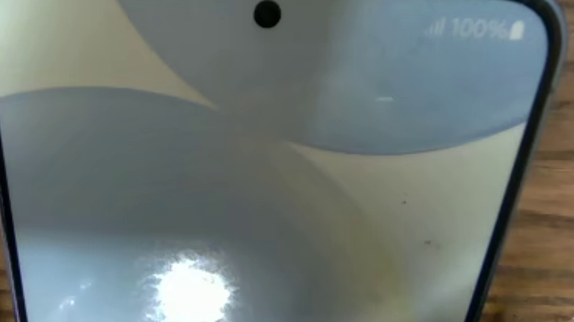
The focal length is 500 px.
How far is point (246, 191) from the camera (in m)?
0.076
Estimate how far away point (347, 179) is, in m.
0.075
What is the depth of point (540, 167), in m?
0.079
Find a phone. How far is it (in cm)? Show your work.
Pixel: (258, 197)
Endpoints: (0, 214), (509, 214)
Span in the image = 509 - 0 = 509 px
Physical span ≈ 8.1 cm
Depth = focal length × physical span / span in the image = 500 × 8.1 / 509 = 8.0 cm
